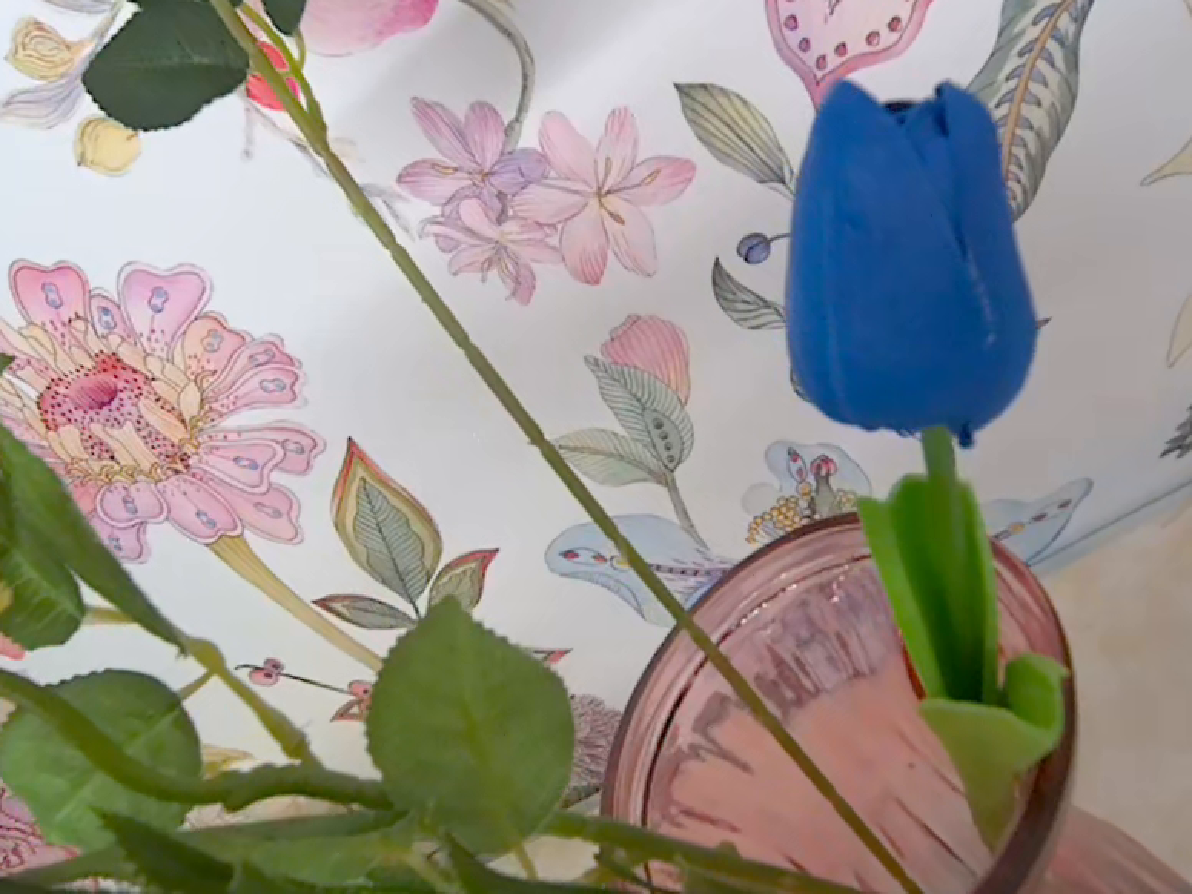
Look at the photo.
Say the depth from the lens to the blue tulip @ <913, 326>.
The depth is 13.0 cm.
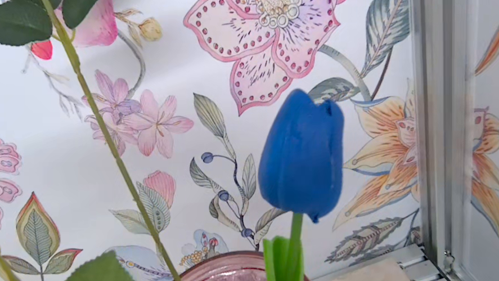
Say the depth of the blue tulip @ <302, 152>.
The depth is 13.5 cm.
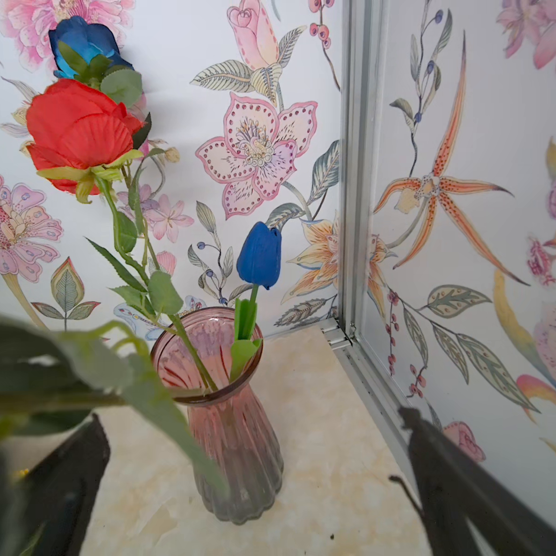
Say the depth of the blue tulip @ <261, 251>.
The depth is 22.2 cm.
